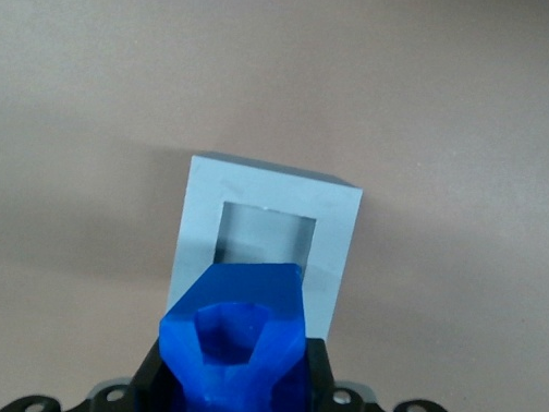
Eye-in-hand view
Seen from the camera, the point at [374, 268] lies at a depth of 31 centimeters.
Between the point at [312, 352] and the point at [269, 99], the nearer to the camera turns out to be the point at [312, 352].
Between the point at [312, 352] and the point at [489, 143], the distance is 24 centimeters.
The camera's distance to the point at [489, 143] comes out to 30 centimeters.
